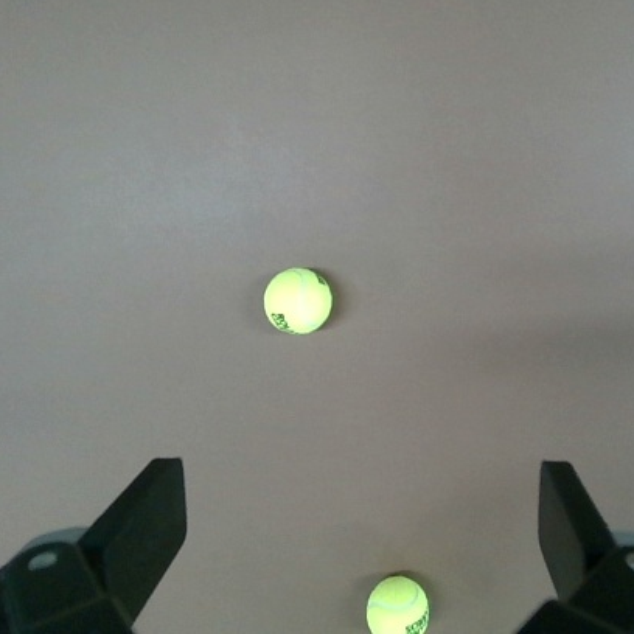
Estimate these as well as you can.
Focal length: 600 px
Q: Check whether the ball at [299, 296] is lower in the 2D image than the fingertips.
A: no
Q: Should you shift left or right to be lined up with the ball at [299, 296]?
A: left
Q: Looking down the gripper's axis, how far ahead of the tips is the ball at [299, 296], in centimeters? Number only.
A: 43.3
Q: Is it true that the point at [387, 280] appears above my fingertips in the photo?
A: yes
